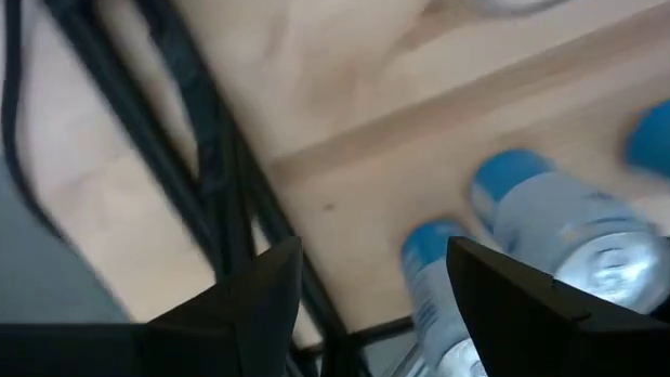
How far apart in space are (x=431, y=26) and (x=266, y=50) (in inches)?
4.66

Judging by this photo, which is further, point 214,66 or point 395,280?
point 395,280

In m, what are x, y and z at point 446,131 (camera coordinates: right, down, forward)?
(0.087, -0.044, 0.272)

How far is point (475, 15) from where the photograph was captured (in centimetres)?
23.8

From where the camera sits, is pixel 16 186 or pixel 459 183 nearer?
pixel 459 183

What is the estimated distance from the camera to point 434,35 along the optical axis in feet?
0.80

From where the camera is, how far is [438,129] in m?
0.27

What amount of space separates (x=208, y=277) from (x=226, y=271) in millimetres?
150

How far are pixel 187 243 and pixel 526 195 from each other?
0.28 meters

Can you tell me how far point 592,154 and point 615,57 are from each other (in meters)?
0.07

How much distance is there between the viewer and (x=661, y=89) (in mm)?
248

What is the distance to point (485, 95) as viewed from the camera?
0.849 feet

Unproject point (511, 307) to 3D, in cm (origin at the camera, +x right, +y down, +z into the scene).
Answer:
(3.7, 2.5, 7.1)

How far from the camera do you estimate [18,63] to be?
0.27 meters

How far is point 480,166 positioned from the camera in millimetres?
276

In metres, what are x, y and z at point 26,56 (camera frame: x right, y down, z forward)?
(-0.234, -0.100, 0.268)

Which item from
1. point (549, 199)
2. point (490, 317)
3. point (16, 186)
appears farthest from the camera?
point (16, 186)

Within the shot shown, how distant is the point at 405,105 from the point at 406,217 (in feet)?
0.32

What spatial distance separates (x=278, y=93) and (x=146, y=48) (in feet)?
0.33

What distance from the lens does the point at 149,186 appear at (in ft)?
1.00

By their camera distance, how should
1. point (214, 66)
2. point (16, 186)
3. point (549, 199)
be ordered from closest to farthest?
1. point (549, 199)
2. point (214, 66)
3. point (16, 186)

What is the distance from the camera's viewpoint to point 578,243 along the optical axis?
16.7 cm
